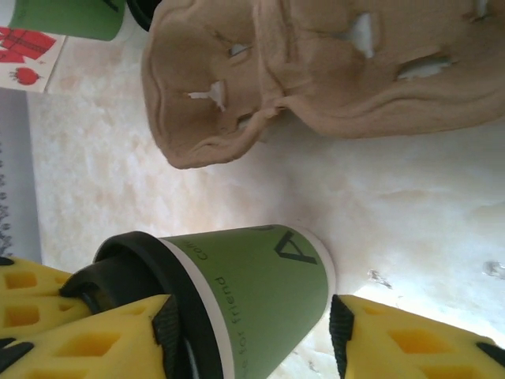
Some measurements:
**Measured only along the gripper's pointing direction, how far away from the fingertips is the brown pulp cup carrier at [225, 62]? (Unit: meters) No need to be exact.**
0.17 meters more.

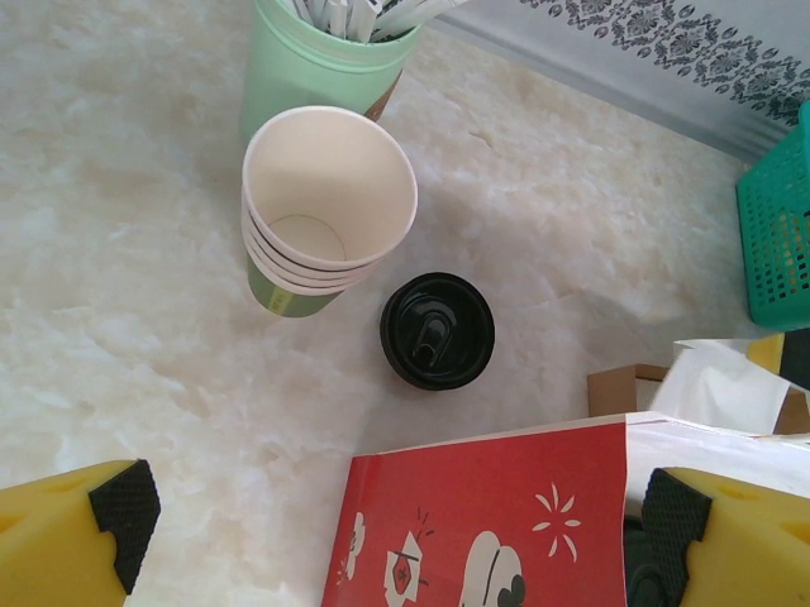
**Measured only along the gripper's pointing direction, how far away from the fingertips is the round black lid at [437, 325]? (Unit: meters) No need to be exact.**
0.28 meters more.

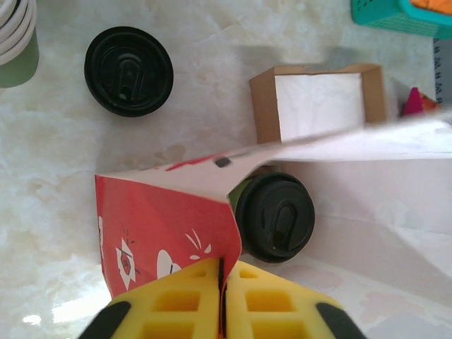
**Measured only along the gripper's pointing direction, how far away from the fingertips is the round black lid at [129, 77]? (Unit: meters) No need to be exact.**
0.25 meters more.

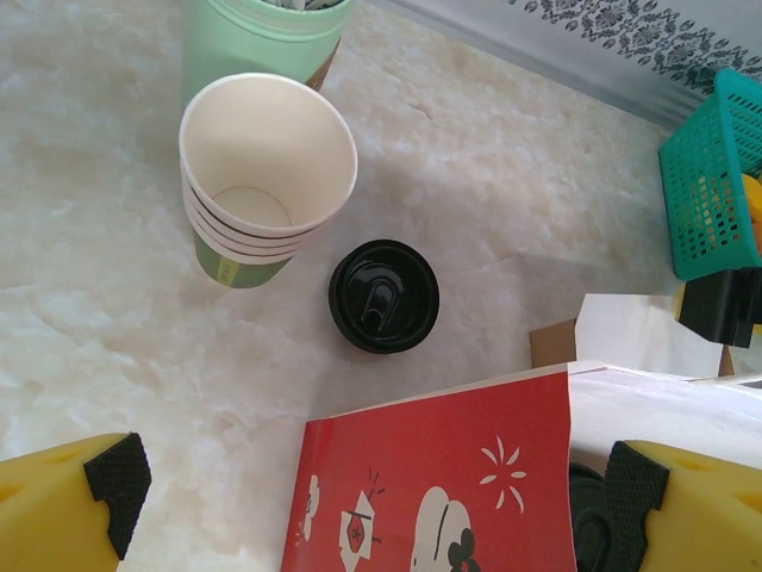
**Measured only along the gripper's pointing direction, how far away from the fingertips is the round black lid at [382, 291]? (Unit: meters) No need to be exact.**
0.28 meters more.

